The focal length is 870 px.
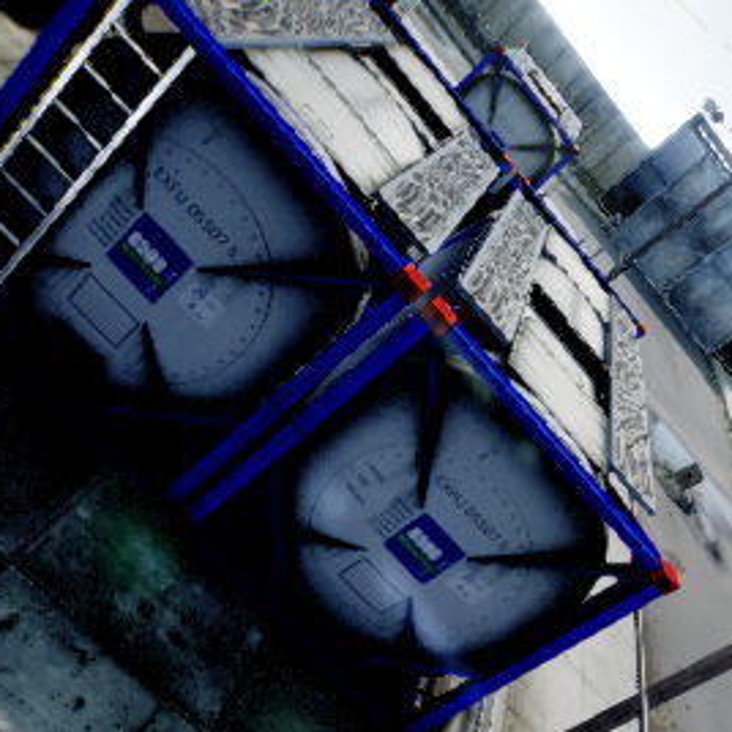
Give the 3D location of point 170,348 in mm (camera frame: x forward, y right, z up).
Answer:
(6997, -1480, 102)

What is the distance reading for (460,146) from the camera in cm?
1062

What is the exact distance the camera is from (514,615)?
716 centimetres

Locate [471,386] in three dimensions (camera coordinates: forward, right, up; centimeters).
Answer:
(670, 83, -18)

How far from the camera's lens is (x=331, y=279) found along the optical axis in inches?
254

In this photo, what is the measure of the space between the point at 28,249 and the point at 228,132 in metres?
1.80

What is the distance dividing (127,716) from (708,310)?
42.3m

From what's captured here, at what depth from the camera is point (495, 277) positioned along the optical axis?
8232 mm

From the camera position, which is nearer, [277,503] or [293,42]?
[277,503]

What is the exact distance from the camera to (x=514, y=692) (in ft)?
31.9

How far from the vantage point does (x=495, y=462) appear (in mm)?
6730

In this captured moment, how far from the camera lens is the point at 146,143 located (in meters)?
6.55

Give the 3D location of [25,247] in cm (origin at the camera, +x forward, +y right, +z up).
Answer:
(695, -250, 84)

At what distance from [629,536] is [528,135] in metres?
15.7

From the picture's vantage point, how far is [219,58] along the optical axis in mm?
6140

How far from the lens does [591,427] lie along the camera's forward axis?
25.0 feet

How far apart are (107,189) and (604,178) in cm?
3937

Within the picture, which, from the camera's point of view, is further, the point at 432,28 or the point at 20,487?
the point at 432,28

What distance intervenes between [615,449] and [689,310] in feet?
127

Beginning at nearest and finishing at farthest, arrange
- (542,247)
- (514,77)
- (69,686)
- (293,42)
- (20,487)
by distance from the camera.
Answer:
(69,686)
(20,487)
(293,42)
(542,247)
(514,77)

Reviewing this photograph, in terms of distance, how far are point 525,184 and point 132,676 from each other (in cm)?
872

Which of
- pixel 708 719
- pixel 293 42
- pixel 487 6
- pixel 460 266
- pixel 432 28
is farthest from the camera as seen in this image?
pixel 487 6

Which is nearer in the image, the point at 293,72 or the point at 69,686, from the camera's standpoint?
the point at 69,686
